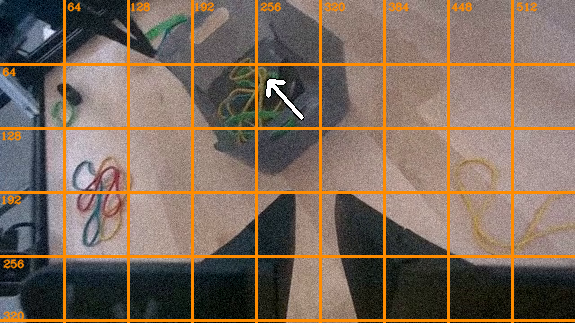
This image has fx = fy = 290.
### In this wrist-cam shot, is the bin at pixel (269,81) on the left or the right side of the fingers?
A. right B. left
B

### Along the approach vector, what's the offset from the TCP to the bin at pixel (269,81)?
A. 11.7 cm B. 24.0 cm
B

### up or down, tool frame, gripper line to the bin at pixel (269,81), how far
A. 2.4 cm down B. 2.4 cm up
B

